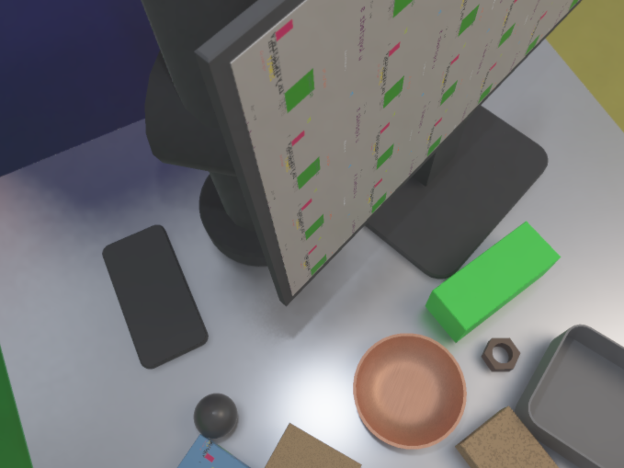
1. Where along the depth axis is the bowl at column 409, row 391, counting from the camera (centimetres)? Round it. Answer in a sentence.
It's 59 cm away.
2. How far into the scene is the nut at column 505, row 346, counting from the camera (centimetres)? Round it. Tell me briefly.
Depth: 59 cm.
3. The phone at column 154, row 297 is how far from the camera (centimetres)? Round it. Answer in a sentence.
The depth is 64 cm.
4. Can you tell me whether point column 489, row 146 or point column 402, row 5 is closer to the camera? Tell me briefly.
Point column 402, row 5.
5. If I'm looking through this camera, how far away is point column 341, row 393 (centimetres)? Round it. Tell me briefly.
59 cm.
